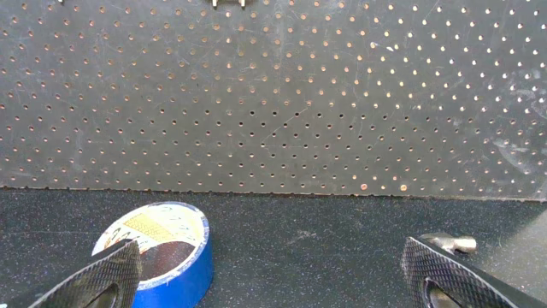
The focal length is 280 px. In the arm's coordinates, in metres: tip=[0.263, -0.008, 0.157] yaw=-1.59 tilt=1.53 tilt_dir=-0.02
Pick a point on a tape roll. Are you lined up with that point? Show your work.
Tape roll: pixel (167, 239)
Going straight down, the gripper lands: below the picture
Gap right in the picture ≈ -0.104 m
Gap up in the picture ≈ 0.129 m
Picture right, in the arm's axes = (cos(yaw), sin(yaw)) = (cos(-1.59), sin(-1.59)) = (-0.019, -1.000)
Picture up, in the arm's axes = (-sin(yaw), cos(yaw)) = (1.000, -0.019)
Move = gap right × picture right + gap up × picture up = -0.104 × (-0.019, -1.000) + 0.129 × (1.000, -0.019) = (0.131, 0.102) m
Goal = tip + move = (0.263, -0.008) + (0.131, 0.102) = (0.394, 0.094) m
Length of the move = √(0.131² + 0.102²) = 0.166 m
Lined up (within 0.02 m)? 0.166 ≥ 0.02, so no
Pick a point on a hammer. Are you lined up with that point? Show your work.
Hammer: pixel (451, 244)
Going straight down, the gripper lands: below the picture
Gap right in the picture ≈ 0.184 m
Gap up in the picture ≈ 0.128 m
Picture right, in the arm's axes = (cos(yaw), sin(yaw)) = (cos(-1.59), sin(-1.59)) = (-0.019, -1.000)
Picture up, in the arm's axes = (-sin(yaw), cos(yaw)) = (1.000, -0.019)
Move = gap right × picture right + gap up × picture up = 0.184 × (-0.019, -1.000) + 0.128 × (1.000, -0.019) = (0.125, -0.186) m
Goal = tip + move = (0.263, -0.008) + (0.125, -0.186) = (0.388, -0.194) m
Length of the move = √(0.125² + (-0.186)²) = 0.224 m
Lined up (within 0.02 m)? 0.224 ≥ 0.02, so no
